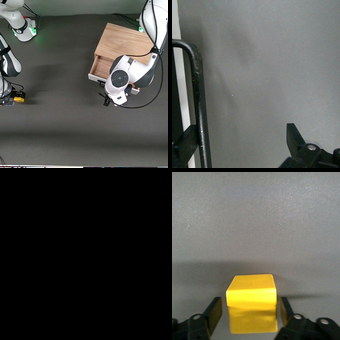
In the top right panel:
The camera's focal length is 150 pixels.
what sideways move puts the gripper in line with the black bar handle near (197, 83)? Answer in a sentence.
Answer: The sideways correction needed to align the end effector with the black bar handle near (197, 83) is 36 mm left.
